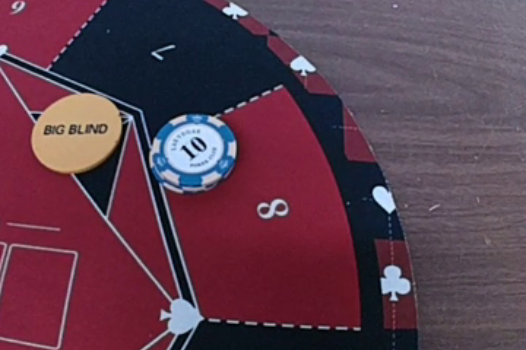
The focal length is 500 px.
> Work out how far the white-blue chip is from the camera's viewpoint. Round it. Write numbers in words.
Twenty-three centimetres.
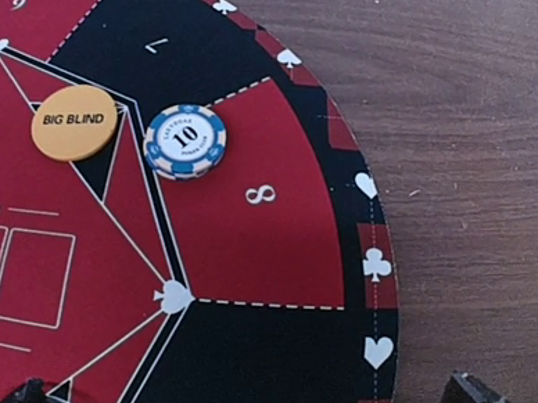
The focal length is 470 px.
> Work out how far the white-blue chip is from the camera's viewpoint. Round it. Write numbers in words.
Twenty-three centimetres.
